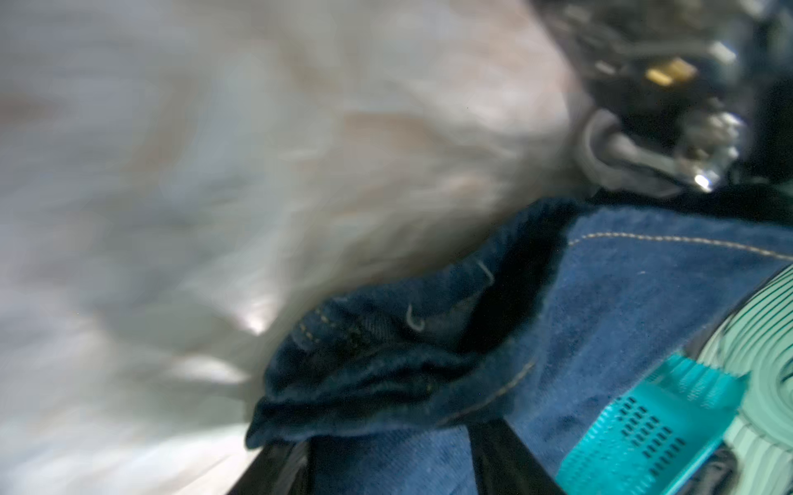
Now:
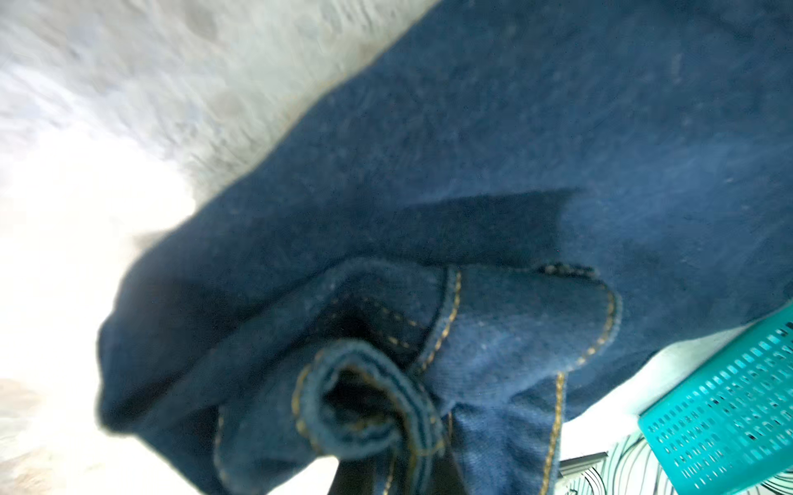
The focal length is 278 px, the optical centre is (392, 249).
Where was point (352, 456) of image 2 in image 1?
moved
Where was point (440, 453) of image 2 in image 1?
moved
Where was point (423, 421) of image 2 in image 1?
moved
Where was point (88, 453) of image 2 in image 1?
out of view
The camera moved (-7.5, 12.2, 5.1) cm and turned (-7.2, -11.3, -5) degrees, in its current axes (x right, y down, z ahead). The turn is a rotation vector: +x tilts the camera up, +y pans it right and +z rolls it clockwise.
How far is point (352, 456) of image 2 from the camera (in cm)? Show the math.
In image 1: it moved, so can't triangulate
Estimated depth ≈ 6.4 cm
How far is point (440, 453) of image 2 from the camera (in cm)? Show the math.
In image 1: it moved, so can't triangulate
Estimated depth ≈ 6.6 cm
